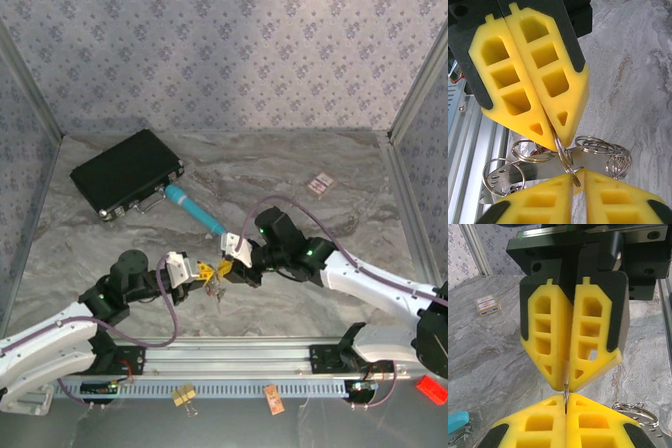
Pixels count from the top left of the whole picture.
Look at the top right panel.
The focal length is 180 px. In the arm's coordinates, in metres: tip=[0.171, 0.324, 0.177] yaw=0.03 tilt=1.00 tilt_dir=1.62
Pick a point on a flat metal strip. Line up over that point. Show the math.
Flat metal strip: pixel (539, 170)
Where the gripper would land: (583, 207)
Gap right in the picture ~ -0.030 m
Gap up in the picture ~ 0.014 m
Picture right, in the arm's axes = (cos(yaw), sin(yaw)) = (cos(0.03), sin(0.03)) = (1.000, 0.030)
Picture up, in the arm's axes = (-sin(yaw), cos(yaw)) = (-0.030, 1.000)
Move = gap right * picture right + gap up * picture up = -0.030 * (1.000, 0.030) + 0.014 * (-0.030, 1.000) = (-0.030, 0.013) m
Target = tip + move = (0.171, 0.324) + (-0.030, 0.013) = (0.141, 0.337) m
Distance to move = sqrt((-0.030)**2 + 0.013**2) = 0.033 m
Already lined up (within 0.02 m)? 0.033 >= 0.02, so no
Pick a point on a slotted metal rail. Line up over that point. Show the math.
Slotted metal rail: pixel (455, 136)
Where the gripper would land: (583, 207)
Gap right in the picture ~ -0.203 m
Gap up in the picture ~ 0.105 m
Picture right, in the arm's axes = (cos(yaw), sin(yaw)) = (cos(0.03), sin(0.03)) = (1.000, 0.030)
Picture up, in the arm's axes = (-sin(yaw), cos(yaw)) = (-0.030, 1.000)
Move = gap right * picture right + gap up * picture up = -0.203 * (1.000, 0.030) + 0.105 * (-0.030, 1.000) = (-0.206, 0.099) m
Target = tip + move = (0.171, 0.324) + (-0.206, 0.099) = (-0.035, 0.423) m
Distance to move = sqrt((-0.206)**2 + 0.099**2) = 0.229 m
Already lined up (within 0.02 m)? 0.229 >= 0.02, so no
